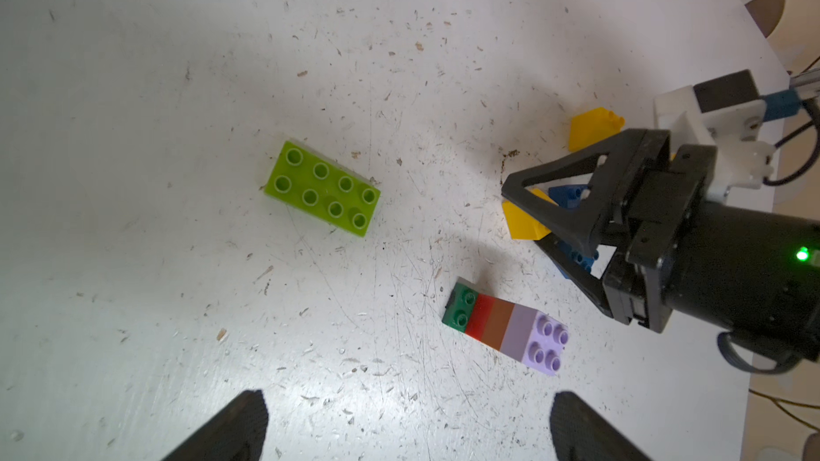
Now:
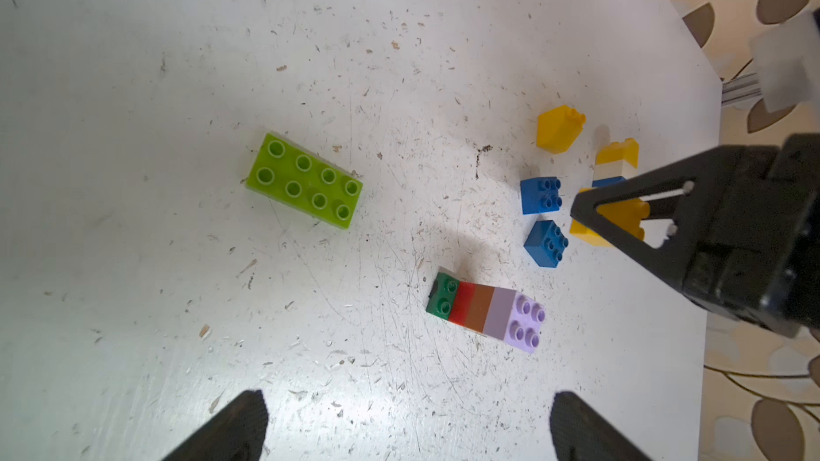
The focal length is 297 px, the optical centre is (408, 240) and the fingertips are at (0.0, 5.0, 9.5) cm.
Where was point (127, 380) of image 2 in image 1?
[149, 379]
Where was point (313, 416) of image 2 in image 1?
[324, 422]
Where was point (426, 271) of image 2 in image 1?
[443, 281]
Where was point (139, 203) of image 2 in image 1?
[161, 209]
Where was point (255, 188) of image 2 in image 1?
[273, 196]
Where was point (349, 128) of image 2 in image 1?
[368, 133]
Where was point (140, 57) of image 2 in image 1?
[165, 66]
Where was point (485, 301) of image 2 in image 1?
[504, 317]
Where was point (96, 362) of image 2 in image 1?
[122, 360]
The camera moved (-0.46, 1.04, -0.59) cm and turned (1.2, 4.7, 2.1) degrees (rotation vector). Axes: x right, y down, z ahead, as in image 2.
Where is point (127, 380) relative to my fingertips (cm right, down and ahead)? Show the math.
In image 1: (149, 379)
Lens distortion: small
Corrected for the turn = (149, 379) rotated by (-1.2, -4.7, -2.1) degrees = (105, 409)
Parallax in y = 409 - 380 = 29 px
Pixels from centre = 409 - 240 = 169 px
Depth = (focal length * move down - pixels from centre * move ahead) / parallax = (297 * 1.04 - 169 * (-0.59)) / 29 = (308.88 - (-99.71)) / 29 = 408.59 / 29 = 14.1 cm
Right of the camera ~ -13.4 cm
Down from the camera ~ 6.3 cm
From the fingertips = (right, down, depth) - fingertips = (-13.4, 6.3, 14.1) - (0.0, 5.0, 9.5) = (-13.4, 1.3, 4.6) cm
Between the fingers? no
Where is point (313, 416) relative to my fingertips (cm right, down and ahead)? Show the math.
In image 1: (324, 422)
Lens distortion: small
Corrected for the turn = (324, 422) rotated by (-1.2, -4.7, -2.1) degrees = (303, 439)
Parallax in y = 439 - 416 = 23 px
Pixels from centre = 439 - 240 = 199 px
Depth = (focal length * move down - pixels from centre * move ahead) / parallax = (297 * 1.04 - 199 * (-0.59)) / 23 = (308.88 - (-117.41)) / 23 = 426.29 / 23 = 18.5 cm
Right of the camera ~ -5.9 cm
Down from the camera ~ 10.3 cm
From the fingertips = (right, down, depth) - fingertips = (-5.9, 10.3, 18.5) - (0.0, 5.0, 9.5) = (-5.9, 5.3, 9.0) cm
Between the fingers? no
